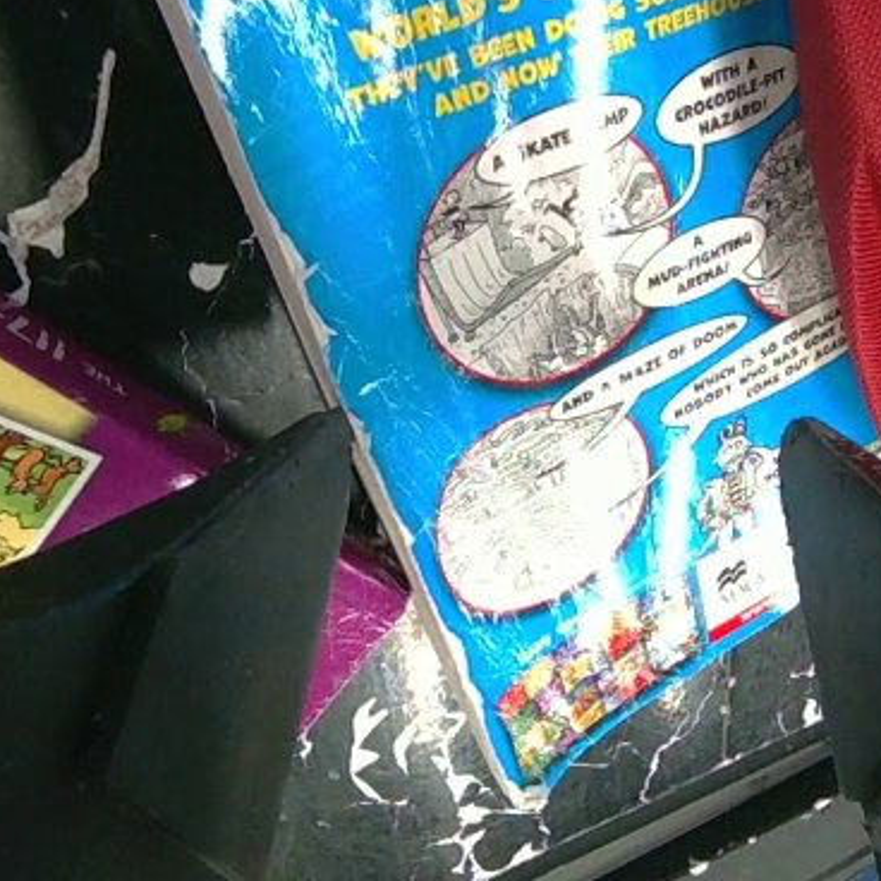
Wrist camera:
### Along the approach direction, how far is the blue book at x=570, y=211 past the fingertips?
0.031 m

